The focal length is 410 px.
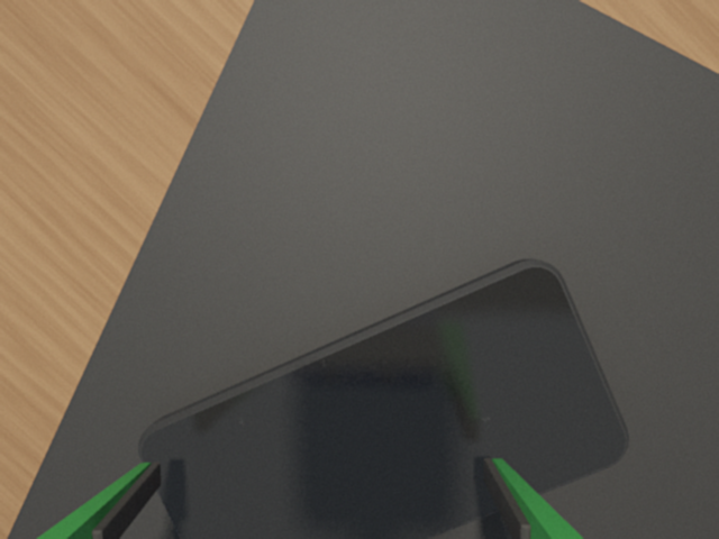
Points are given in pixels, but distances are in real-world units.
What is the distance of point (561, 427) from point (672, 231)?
0.07 m

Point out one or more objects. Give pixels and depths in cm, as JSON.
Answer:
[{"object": "phone", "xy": [398, 421], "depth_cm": 12.3}]

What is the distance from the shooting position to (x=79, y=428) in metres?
0.14

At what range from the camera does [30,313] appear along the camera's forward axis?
133 millimetres

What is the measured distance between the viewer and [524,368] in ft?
0.39

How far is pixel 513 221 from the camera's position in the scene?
4.90 inches

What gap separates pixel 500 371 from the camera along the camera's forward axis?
0.12m

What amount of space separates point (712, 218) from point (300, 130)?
127mm

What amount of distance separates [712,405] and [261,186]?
0.16m

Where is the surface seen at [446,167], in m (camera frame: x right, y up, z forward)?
(0.026, 0.031, 0.124)

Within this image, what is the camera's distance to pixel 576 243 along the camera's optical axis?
124 millimetres

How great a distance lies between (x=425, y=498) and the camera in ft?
0.41

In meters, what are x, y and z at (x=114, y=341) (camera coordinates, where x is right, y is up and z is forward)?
(-0.080, -0.024, 0.133)

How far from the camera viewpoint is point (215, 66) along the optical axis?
12.4 centimetres

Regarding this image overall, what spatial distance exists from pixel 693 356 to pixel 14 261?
21.7cm
